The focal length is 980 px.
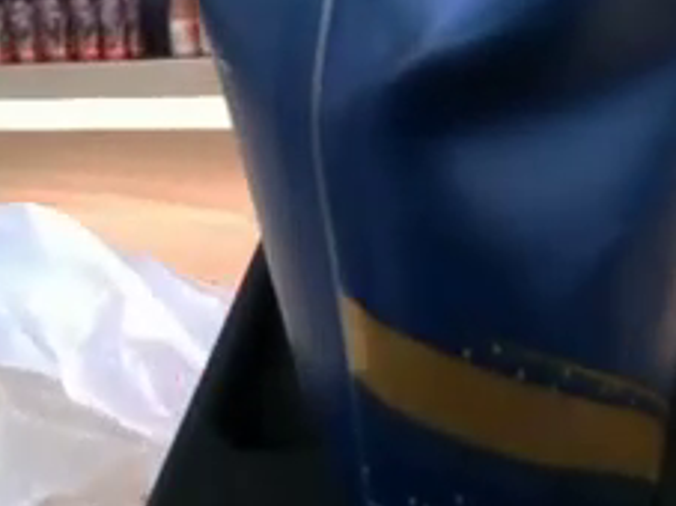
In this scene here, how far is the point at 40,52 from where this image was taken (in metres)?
1.838

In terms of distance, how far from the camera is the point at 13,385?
431 millimetres

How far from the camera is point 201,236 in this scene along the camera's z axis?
696 mm

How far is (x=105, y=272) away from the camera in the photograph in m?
0.397

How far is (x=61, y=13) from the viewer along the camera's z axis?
5.965 ft

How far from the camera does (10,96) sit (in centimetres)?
61.0

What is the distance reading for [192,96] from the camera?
0.560m

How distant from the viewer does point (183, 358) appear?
402 millimetres
